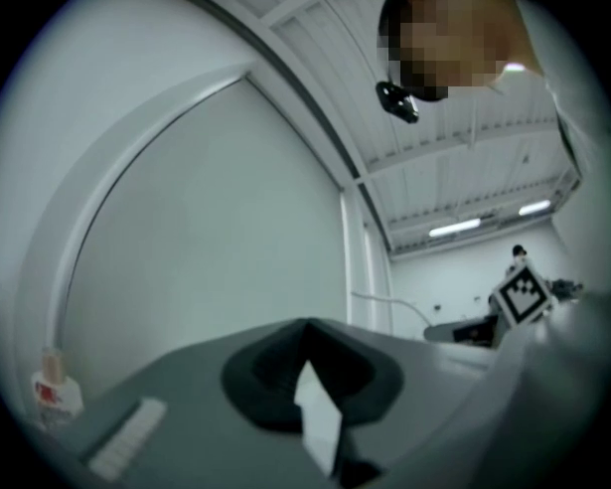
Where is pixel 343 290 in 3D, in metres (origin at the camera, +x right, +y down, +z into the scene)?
(0.303, 0.372, 1.154)

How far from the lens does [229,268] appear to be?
1.451 ft

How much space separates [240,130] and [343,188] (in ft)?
4.624

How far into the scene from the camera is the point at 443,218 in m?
2.304

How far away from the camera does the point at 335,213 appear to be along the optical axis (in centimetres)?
140.2

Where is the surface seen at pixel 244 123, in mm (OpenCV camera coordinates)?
(-317, -635, 629)

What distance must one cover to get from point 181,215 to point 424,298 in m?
4.795

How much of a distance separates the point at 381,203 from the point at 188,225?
274.7 centimetres

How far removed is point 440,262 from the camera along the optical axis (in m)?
3.298

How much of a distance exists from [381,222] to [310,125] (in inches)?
83.71

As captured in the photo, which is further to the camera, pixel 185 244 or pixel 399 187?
pixel 399 187

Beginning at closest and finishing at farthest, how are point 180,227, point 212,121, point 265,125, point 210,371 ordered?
point 210,371
point 180,227
point 212,121
point 265,125

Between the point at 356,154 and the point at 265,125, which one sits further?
the point at 356,154

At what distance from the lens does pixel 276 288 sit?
589 mm

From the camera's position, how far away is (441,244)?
3129 mm

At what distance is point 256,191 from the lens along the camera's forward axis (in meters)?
0.616

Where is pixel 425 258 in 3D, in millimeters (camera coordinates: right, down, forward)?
(3405, 406, 3573)

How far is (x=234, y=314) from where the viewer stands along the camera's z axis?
41.6 cm

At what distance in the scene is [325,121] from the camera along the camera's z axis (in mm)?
1283

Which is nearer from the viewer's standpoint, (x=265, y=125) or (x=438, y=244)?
(x=265, y=125)

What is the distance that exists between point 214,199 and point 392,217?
312.7 cm

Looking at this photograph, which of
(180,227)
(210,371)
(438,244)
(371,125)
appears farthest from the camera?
(438,244)

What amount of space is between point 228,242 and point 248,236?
91 millimetres
